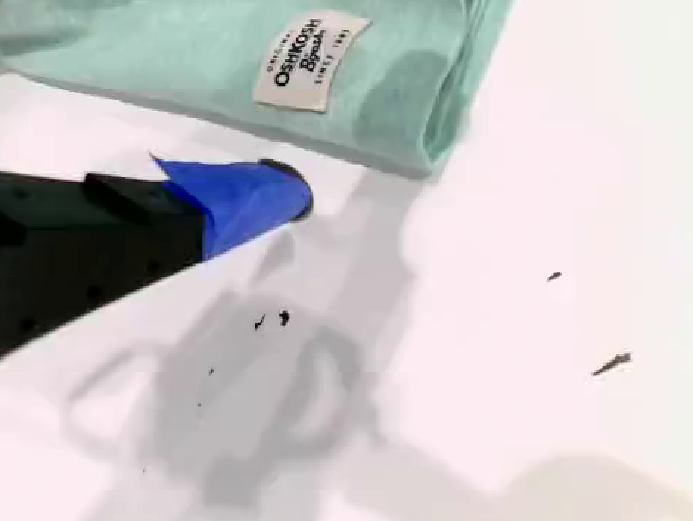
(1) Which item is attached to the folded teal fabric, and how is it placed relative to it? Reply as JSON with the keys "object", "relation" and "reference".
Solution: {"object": "white label", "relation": "on", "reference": "teal fabric"}
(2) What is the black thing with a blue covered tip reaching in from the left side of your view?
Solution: A gripper finger
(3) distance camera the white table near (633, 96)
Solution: roughly 5.0 inches
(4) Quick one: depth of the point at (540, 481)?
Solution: roughly 5.0 inches
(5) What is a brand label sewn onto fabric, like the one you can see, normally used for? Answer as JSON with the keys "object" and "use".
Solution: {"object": "brand label", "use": "showing which brand made the item"}
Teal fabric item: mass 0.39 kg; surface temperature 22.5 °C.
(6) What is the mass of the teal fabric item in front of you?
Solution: The teal fabric item has a mass of 0.39 kg.
